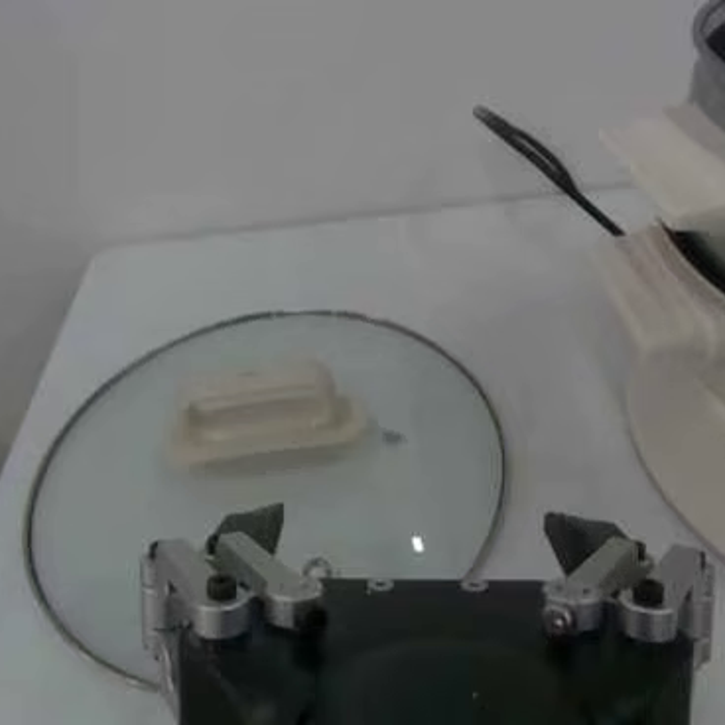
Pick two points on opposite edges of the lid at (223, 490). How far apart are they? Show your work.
Actual size ≈ 28.4 cm
Opposite edges: (27, 557), (487, 400)
Size in pixels = √((487 - 27)² + (557 - 400)²) = 486 px
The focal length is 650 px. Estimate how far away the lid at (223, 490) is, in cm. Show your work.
Distance = focal length · actual size / size in pixels = 650 · 28.4 / 486 = 38.0 cm
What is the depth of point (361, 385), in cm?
43.8
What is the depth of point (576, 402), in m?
0.421
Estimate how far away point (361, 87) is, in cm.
53.4
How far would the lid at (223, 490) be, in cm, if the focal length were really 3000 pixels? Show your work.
Distance = focal length · actual size / size in pixels = 3000 · 28.4 / 486 = 175.3 cm
